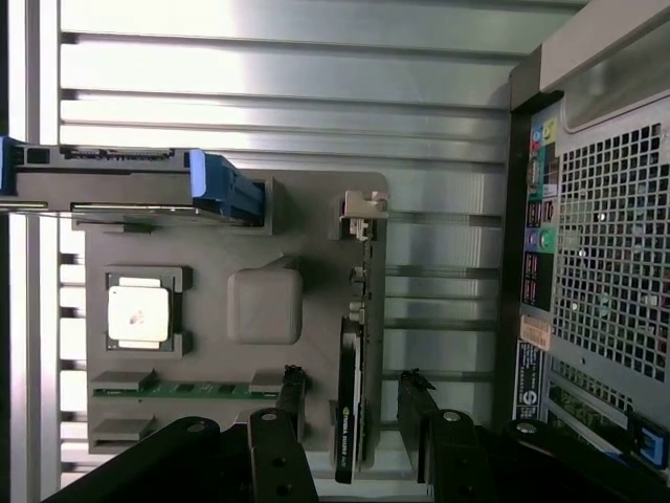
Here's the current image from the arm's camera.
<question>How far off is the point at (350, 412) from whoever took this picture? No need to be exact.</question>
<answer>It's roughly 23cm from the lens.</answer>
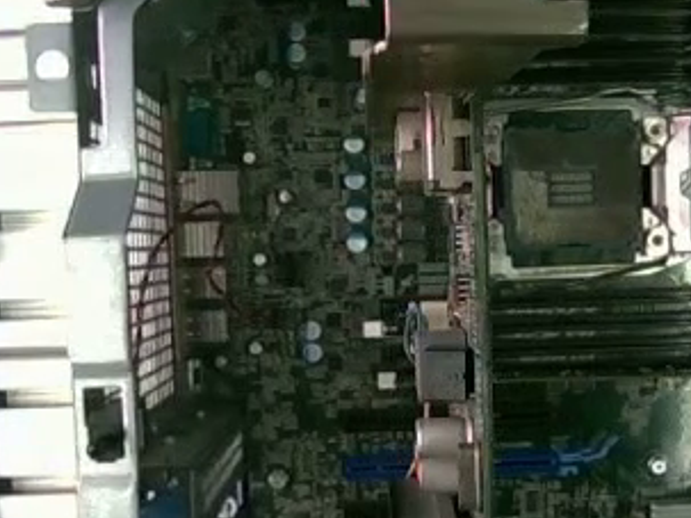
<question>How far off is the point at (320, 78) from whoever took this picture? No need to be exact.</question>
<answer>It's roughly 38cm from the lens.</answer>
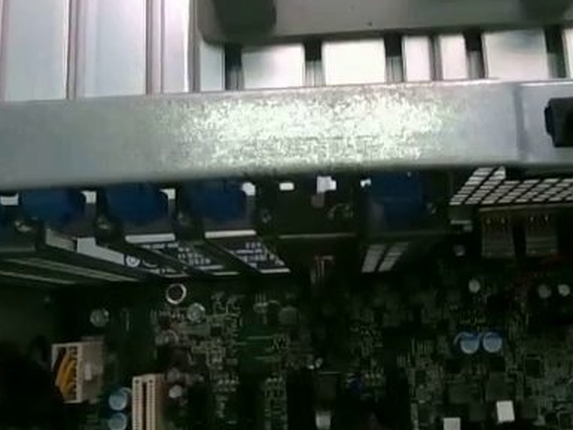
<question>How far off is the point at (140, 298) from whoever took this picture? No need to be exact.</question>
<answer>It's roughly 26cm from the lens.</answer>
